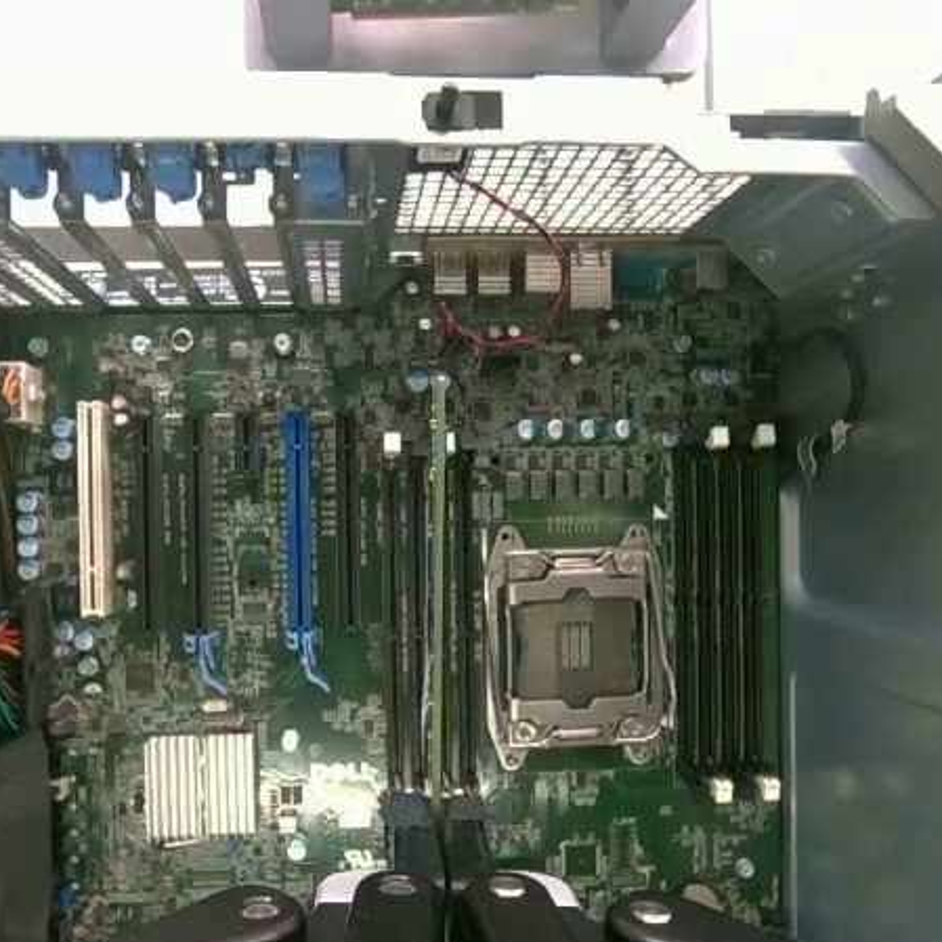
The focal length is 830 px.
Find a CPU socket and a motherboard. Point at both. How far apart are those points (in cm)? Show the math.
CPU socket: pixel (577, 655), depth ≈ 35.3 cm
Motherboard: pixel (359, 557), depth ≈ 35.0 cm
Gap in the image plane ≈ 10.2 cm
Depth gap = 35.3 - 35.0 = 0.3 cm
Straight-line distance = sqrt(gap in the image plane^2 + depth gap^2) = sqrt(10.2^2 + 0.3^2) = 10.2 cm
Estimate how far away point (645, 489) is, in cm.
35.7
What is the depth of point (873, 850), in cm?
30.2
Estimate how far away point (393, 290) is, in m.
0.35
